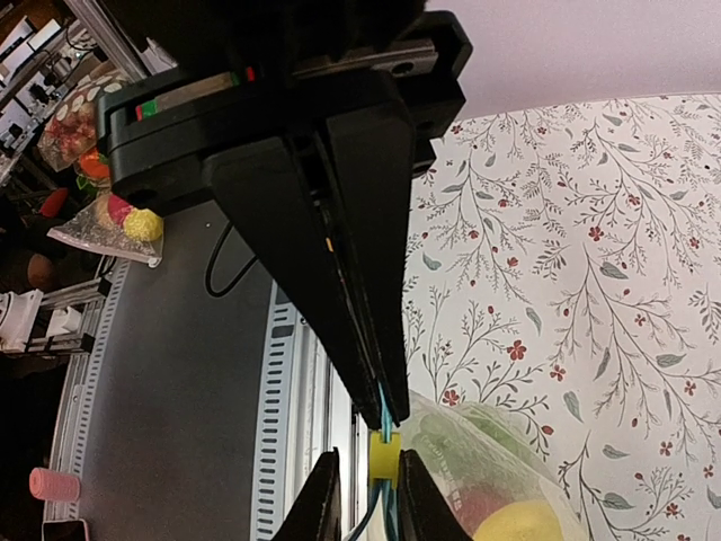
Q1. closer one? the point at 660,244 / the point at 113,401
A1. The point at 660,244.

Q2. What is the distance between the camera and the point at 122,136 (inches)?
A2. About 2.8 in.

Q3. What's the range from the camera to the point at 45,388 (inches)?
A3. About 26.8 in.

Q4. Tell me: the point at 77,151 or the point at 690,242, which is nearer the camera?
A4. The point at 690,242.

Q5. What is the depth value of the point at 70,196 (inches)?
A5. About 84.9 in.

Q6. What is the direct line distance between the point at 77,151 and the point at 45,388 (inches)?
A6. About 23.3 in.

